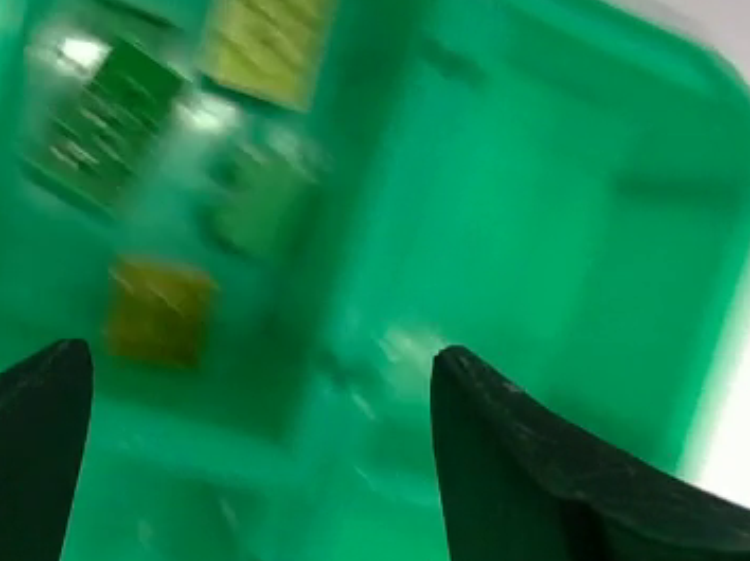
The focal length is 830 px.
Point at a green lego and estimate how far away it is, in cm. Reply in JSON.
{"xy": [104, 128], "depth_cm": 24.9}
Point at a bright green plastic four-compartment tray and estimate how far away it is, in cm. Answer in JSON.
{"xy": [545, 191], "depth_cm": 31.8}
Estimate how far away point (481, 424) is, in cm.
11.0
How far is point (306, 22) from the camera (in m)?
0.265
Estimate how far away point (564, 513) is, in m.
0.077
